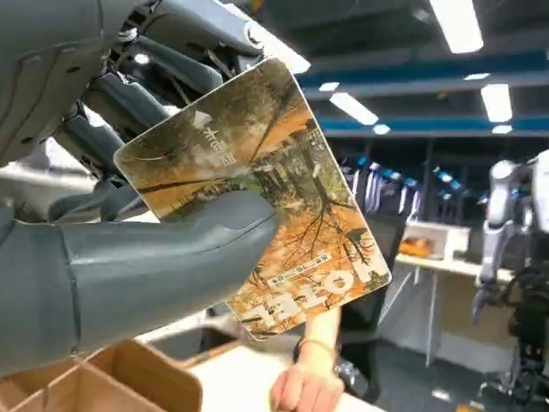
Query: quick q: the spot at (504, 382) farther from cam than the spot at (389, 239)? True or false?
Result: true
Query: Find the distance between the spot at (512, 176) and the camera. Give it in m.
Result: The spot at (512, 176) sits about 1.47 metres away.
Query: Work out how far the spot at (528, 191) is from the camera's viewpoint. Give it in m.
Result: 1.43 metres or so.
